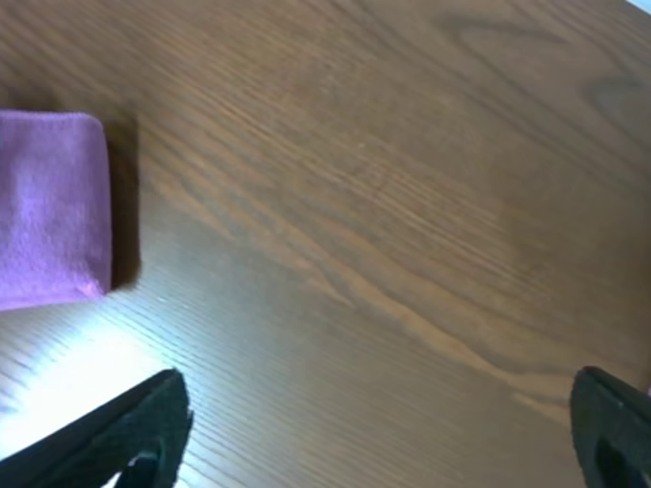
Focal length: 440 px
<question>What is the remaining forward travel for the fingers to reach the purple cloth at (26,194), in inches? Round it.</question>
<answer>About 8 inches.</answer>
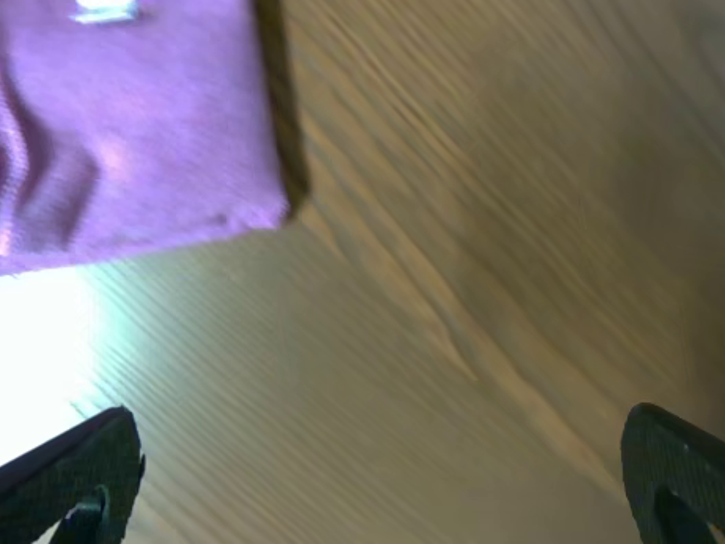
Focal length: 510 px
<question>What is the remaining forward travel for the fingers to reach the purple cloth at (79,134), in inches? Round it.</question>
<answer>About 6 inches.</answer>
